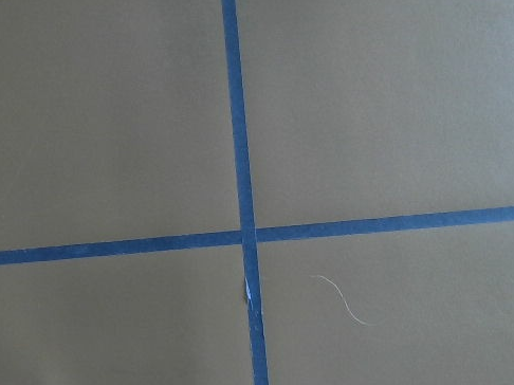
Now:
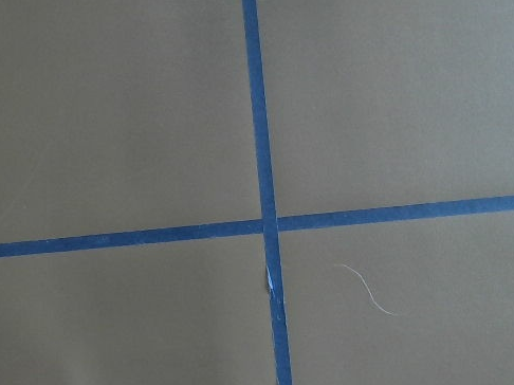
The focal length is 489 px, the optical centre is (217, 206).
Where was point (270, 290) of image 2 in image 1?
[248, 300]
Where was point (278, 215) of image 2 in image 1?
[257, 226]
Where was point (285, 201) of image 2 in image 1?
[263, 212]
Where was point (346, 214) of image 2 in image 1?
[323, 225]
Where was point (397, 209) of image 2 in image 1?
[372, 222]
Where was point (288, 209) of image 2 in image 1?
[266, 221]
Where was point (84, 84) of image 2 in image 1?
[64, 94]
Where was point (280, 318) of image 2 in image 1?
[258, 329]
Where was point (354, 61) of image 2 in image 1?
[332, 77]
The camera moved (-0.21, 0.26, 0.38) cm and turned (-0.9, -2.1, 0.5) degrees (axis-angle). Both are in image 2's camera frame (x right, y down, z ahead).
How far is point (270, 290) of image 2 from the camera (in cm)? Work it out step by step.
In image 1: (248, 300)
Lens distortion: small
With the camera's turn undone = (248, 300) rotated by (0.9, 2.1, -0.5) degrees = (267, 292)
Shift in x = 267 - 270 = -3 px, too small to triangulate
Depth ≈ 34.1 cm
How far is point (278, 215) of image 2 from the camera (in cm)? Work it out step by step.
In image 1: (257, 226)
Lens distortion: small
With the camera's turn undone = (257, 226) rotated by (0.9, 2.1, -0.5) degrees = (275, 218)
Shift in x = 275 - 278 = -3 px, too small to triangulate
Depth ≈ 34.5 cm
